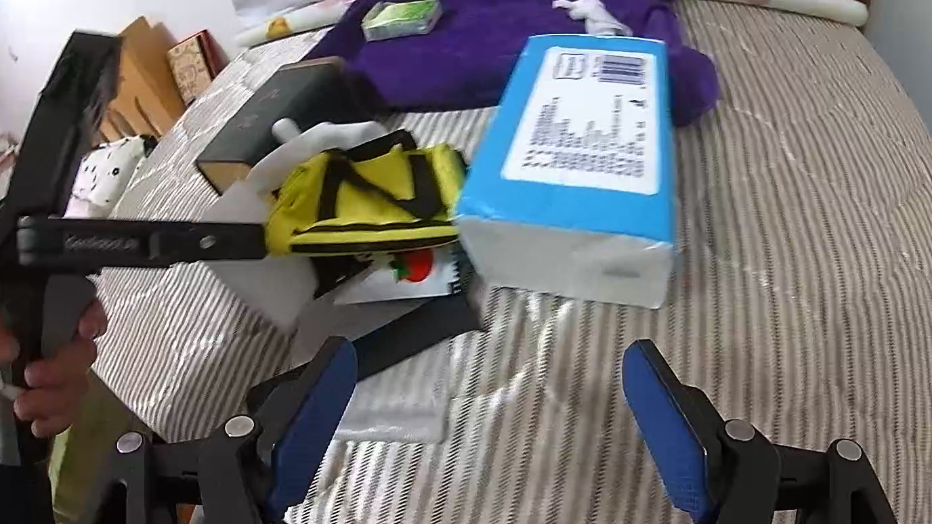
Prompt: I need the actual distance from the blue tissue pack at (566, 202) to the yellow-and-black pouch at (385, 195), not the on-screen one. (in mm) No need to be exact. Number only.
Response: 96

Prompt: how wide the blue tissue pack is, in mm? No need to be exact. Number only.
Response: 85

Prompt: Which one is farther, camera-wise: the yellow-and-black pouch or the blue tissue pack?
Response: yellow-and-black pouch

